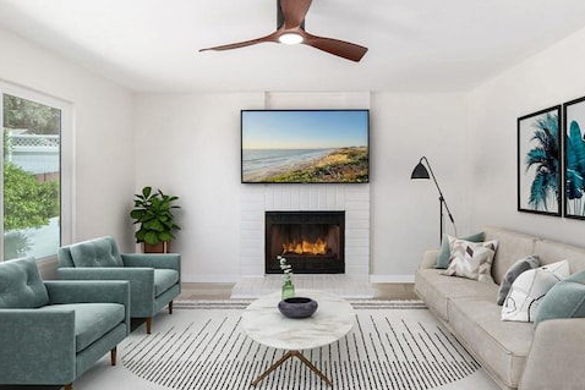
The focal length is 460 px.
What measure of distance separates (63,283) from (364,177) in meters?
3.87

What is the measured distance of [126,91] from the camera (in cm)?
631

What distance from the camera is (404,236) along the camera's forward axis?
20.6ft

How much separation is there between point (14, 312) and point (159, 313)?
2.17 meters

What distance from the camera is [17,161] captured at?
13.8 ft

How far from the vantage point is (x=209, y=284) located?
6276mm

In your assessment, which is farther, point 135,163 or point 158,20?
point 135,163

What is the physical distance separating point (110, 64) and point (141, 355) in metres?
3.02

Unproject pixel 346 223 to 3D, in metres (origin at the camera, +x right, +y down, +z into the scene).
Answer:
(0.75, 0.39, 6.26)

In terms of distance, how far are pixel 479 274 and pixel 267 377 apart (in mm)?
2287

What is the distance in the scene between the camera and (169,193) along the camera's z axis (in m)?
6.50

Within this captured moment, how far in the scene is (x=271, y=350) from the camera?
12.1ft

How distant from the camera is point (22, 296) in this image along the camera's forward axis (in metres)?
3.24

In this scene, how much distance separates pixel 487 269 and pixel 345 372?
1.90m

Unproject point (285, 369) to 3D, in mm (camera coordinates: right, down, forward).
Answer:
(-47, 1258, 3245)

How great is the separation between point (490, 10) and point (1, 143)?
3.96 meters

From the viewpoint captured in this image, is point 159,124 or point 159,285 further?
point 159,124

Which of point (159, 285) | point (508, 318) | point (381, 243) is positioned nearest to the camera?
point (508, 318)

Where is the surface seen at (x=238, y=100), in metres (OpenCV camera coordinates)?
(-0.74, -1.28, 6.43)

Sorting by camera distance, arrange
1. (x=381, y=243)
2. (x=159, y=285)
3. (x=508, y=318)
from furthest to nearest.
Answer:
(x=381, y=243) > (x=159, y=285) > (x=508, y=318)

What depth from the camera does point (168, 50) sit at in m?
4.46

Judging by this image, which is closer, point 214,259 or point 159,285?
point 159,285

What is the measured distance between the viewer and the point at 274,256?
6405 mm
